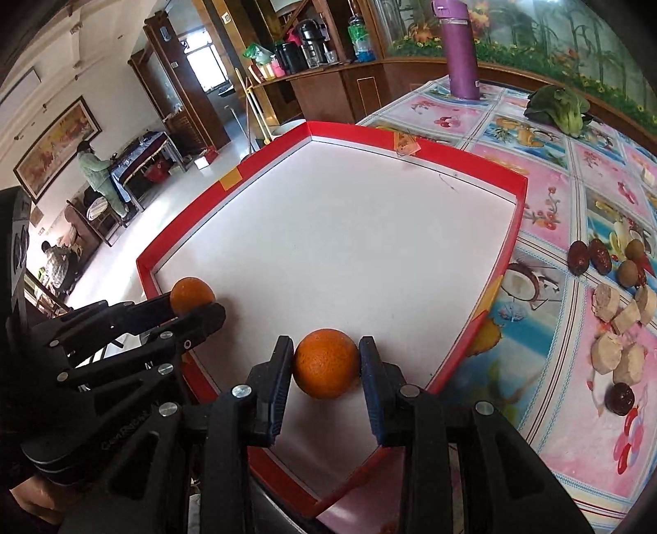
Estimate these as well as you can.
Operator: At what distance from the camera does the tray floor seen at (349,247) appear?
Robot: 17.6 centimeters
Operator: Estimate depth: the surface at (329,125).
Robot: 26.0 centimeters
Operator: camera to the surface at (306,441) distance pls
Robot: 11.0 centimeters
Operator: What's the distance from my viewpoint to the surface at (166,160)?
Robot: 310.6 centimeters
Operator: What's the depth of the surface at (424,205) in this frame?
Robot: 18.4 centimeters
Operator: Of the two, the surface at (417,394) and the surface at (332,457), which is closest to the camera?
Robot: The surface at (417,394)
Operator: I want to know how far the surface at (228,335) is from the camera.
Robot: 15.9 centimeters
